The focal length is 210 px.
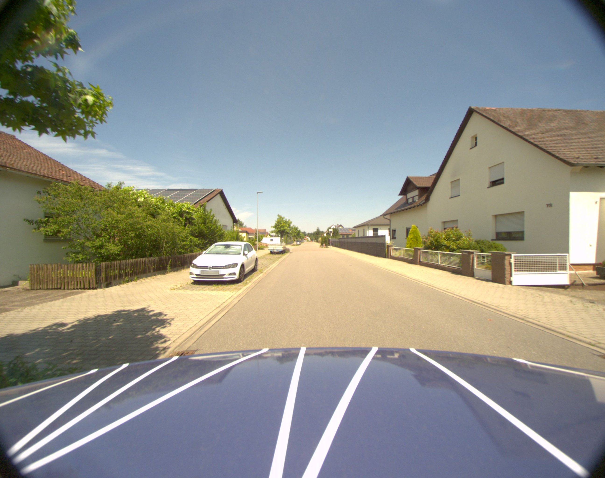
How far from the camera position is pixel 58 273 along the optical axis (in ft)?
20.4

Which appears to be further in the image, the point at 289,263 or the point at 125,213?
the point at 289,263

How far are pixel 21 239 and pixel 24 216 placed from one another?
77cm

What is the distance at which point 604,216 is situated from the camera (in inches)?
325

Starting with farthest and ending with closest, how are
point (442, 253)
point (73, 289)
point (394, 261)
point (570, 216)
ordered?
point (394, 261)
point (442, 253)
point (570, 216)
point (73, 289)

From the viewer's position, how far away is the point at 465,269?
846 cm

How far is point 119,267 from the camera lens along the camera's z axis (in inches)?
277

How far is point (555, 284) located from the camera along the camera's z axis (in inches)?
262

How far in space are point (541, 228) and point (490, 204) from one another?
273 cm

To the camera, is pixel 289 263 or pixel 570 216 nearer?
pixel 570 216

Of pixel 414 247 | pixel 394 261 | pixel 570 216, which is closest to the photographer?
pixel 570 216

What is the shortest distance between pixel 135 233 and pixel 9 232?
10.0 feet

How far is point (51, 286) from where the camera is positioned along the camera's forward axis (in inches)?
247

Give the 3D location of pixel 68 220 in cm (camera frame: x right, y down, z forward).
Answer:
(-752, -67, 679)

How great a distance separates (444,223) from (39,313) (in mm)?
19385

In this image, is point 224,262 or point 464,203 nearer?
point 224,262

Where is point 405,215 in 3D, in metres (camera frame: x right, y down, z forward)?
(9.79, -2.53, 20.43)

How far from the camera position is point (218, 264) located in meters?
7.20

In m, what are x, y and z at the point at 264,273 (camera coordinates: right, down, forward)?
(-1.95, 1.58, 10.50)

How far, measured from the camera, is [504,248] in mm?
9523

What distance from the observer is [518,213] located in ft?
33.6

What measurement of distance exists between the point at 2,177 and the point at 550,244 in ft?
63.8

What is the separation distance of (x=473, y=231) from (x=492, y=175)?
320 cm
